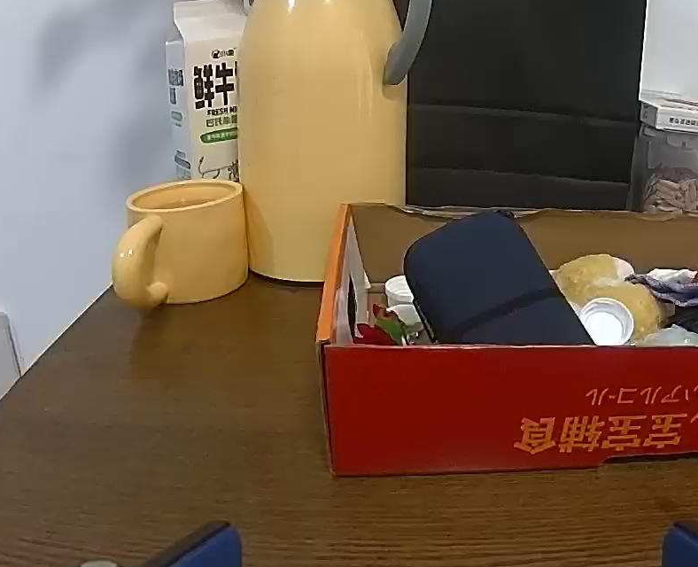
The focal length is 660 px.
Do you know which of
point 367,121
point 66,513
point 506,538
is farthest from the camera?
point 367,121

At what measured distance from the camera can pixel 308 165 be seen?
19.78 inches

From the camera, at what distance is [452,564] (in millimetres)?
250

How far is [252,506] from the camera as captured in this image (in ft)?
0.954

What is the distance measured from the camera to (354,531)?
0.273 m

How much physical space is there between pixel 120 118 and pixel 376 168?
0.422m

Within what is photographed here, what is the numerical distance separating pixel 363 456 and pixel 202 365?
158 millimetres

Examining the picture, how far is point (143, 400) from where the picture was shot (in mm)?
382

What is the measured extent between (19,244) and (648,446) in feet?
2.784

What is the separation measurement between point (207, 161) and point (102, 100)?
0.921ft

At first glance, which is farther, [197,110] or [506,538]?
[197,110]

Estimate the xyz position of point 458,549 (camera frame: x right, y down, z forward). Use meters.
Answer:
(0.044, 0.111, 0.258)

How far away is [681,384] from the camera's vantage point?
27.7 centimetres

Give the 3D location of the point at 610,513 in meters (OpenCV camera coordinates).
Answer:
(0.117, 0.104, 0.271)

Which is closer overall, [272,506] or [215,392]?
[272,506]

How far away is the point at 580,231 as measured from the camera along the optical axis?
48.8 cm

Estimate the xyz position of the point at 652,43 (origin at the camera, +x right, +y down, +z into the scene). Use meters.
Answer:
(0.330, -0.282, 0.662)

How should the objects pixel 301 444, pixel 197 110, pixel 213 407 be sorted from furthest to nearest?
1. pixel 197 110
2. pixel 213 407
3. pixel 301 444

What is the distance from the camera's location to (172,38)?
588 mm

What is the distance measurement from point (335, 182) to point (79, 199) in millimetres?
471

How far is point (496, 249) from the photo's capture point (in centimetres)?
36.2

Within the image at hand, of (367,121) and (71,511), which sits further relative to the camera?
(367,121)

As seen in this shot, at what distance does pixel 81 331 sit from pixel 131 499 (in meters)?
0.211
